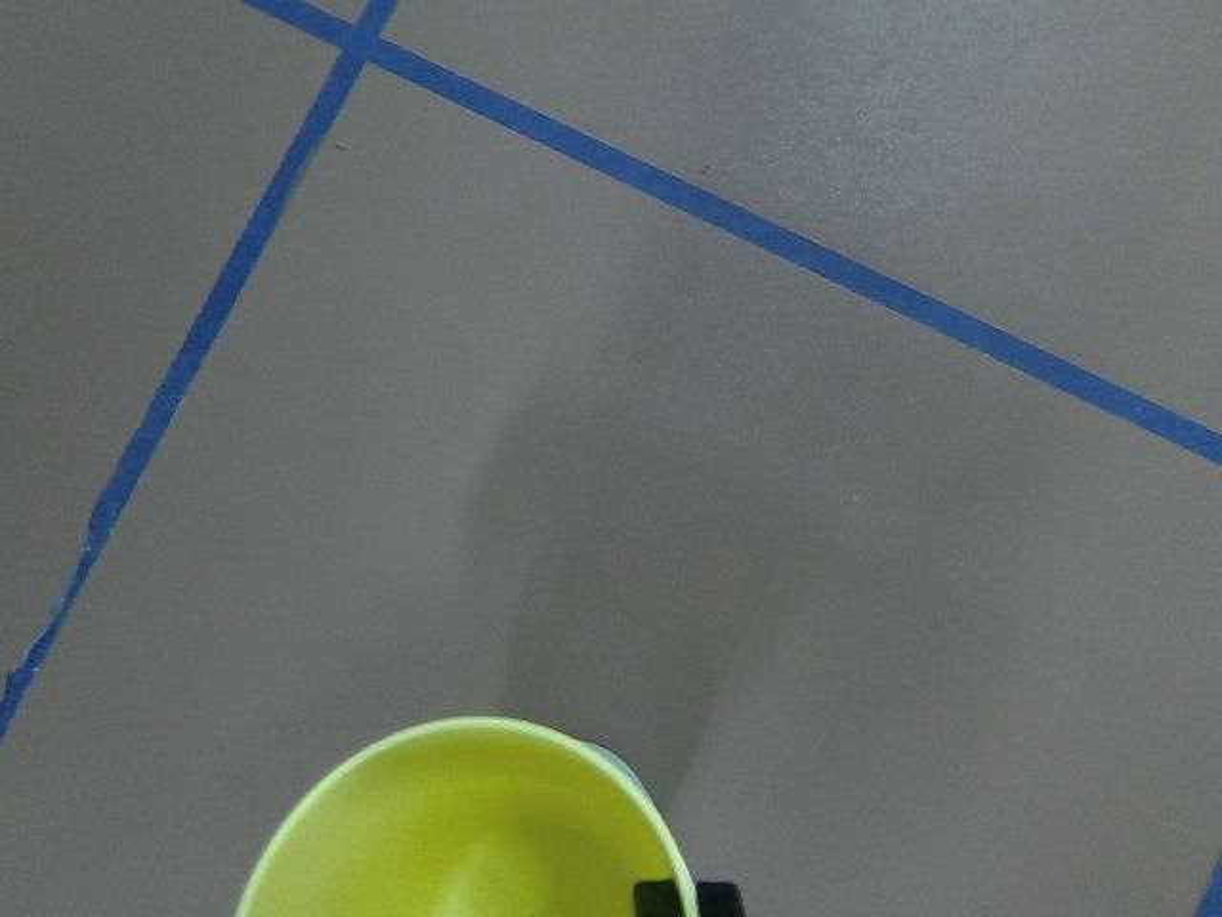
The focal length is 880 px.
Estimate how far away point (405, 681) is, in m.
0.307
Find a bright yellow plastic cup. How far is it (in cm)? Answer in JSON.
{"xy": [472, 816], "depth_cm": 20.3}
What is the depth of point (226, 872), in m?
0.303
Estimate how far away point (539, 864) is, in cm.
21.3
